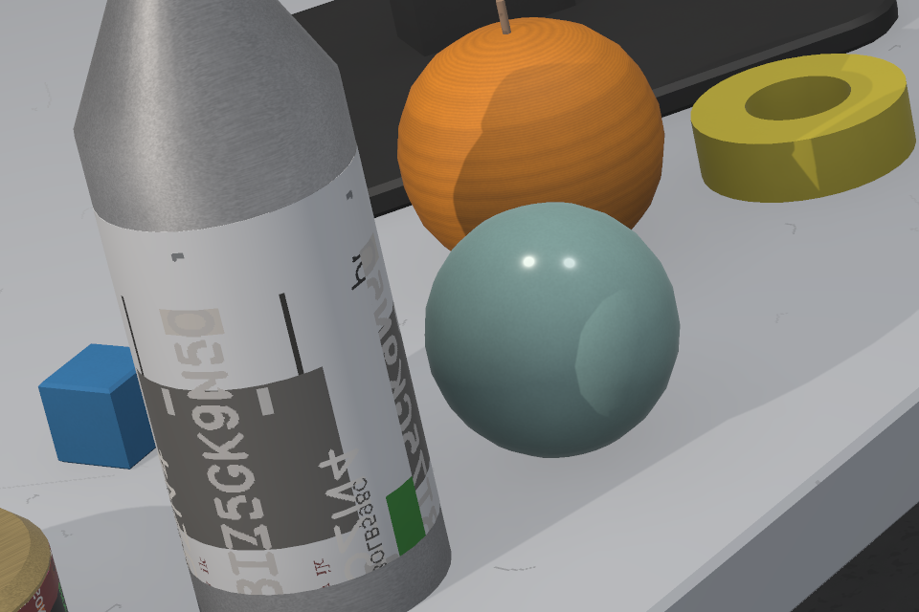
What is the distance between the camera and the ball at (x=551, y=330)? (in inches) About 39.9 inches
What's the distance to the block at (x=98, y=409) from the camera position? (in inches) About 43.1 inches
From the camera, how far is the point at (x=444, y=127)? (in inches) About 44.5 inches
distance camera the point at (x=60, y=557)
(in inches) About 41.8 inches
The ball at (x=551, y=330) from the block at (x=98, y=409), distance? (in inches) About 5.8 inches
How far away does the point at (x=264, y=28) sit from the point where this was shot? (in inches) About 37.2 inches
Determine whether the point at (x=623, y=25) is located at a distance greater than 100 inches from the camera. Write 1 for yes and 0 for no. 0
